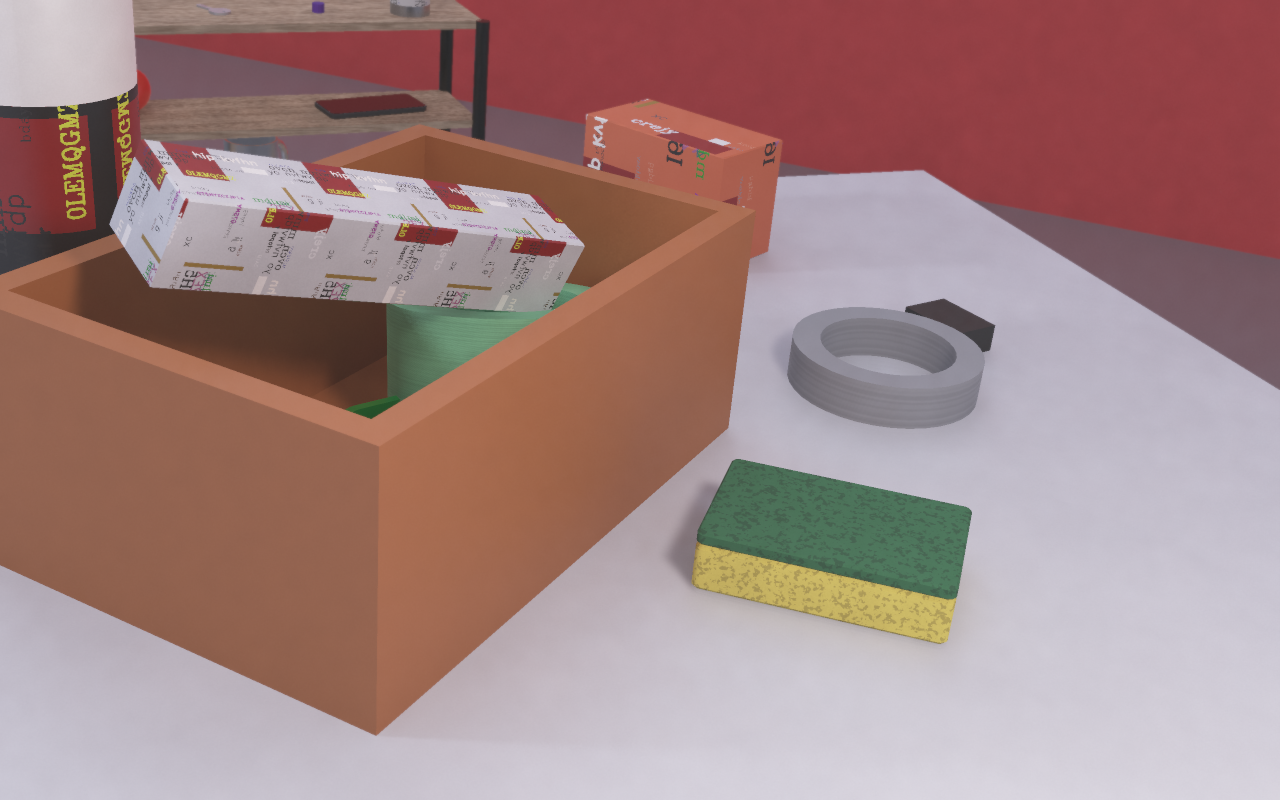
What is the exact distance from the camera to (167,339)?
2.197ft

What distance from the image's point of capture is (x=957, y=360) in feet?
2.745

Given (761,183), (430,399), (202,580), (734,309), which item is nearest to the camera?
(430,399)

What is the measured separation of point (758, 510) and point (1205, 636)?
20.0cm

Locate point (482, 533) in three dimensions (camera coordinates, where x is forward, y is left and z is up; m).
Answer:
(0.581, 0.060, -0.051)

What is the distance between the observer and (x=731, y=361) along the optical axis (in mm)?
769

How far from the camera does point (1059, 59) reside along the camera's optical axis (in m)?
3.725

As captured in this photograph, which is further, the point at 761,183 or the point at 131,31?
the point at 761,183

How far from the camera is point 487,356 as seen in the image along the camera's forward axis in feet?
1.858

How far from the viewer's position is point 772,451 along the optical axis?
2.540 ft

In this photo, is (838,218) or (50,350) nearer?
(50,350)

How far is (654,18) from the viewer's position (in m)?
4.048

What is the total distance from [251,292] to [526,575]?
0.159 m

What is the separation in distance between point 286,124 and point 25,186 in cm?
145.4

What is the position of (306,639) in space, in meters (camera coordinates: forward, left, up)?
(0.551, 0.121, -0.087)

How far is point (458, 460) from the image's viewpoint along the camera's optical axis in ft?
1.798

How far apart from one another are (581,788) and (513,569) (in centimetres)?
10.8
